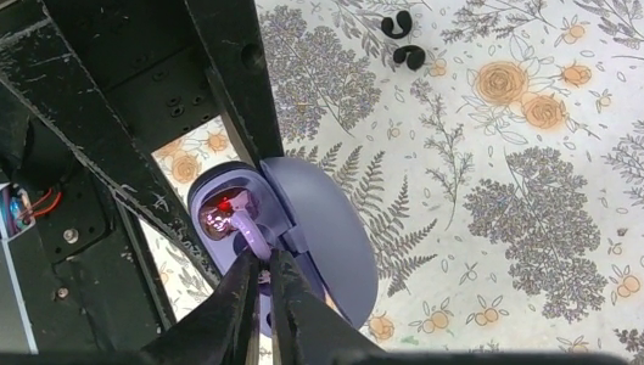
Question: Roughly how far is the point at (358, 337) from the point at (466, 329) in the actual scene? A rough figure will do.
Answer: Looks like 0.34 m.

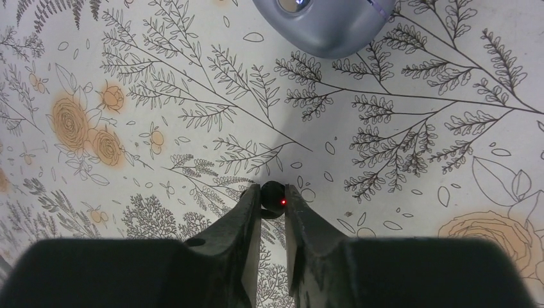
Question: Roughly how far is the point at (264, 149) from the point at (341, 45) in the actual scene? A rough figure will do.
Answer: Looks like 0.07 m.

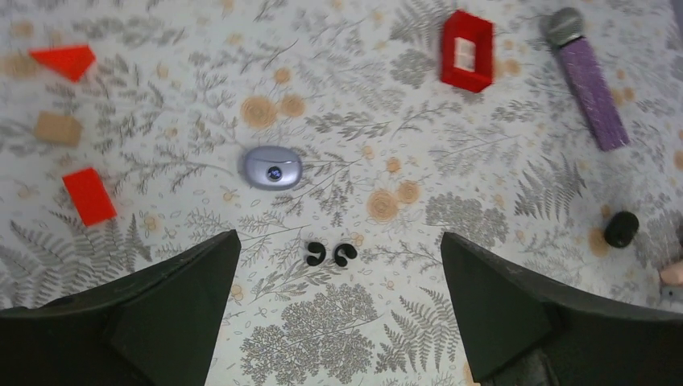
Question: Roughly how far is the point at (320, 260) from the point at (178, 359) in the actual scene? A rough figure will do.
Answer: Looks like 0.29 m.

